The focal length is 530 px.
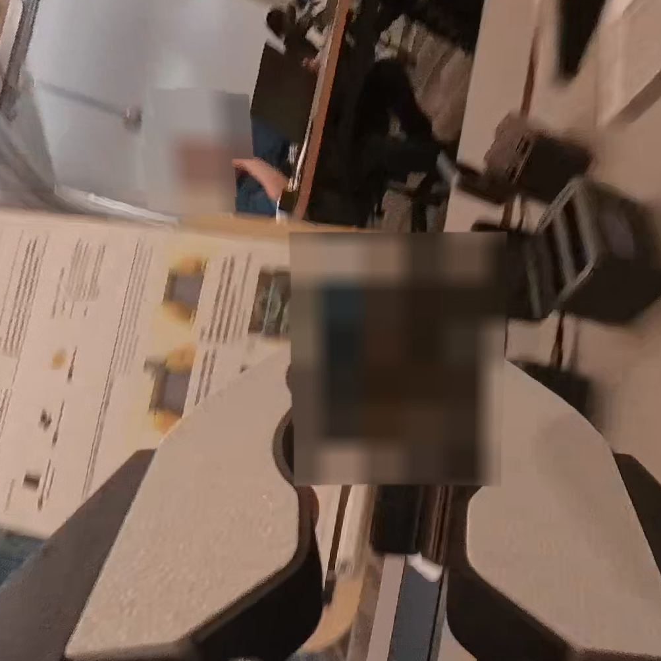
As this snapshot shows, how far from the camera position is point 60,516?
0.47 meters

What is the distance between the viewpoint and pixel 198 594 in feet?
0.22

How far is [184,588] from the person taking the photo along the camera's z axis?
6.7cm

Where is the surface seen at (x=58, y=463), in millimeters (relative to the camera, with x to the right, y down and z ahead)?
(-231, 122, 482)

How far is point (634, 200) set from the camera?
0.33 m

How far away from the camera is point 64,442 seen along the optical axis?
485 millimetres

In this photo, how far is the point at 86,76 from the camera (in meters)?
4.80

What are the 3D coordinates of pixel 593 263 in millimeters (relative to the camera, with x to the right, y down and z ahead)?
(142, -33, 273)

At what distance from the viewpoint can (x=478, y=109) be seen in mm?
656

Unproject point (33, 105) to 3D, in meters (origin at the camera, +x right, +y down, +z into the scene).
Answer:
(-2.229, -1.668, 4.678)

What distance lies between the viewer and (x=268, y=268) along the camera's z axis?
47.5 cm

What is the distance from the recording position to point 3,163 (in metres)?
3.83
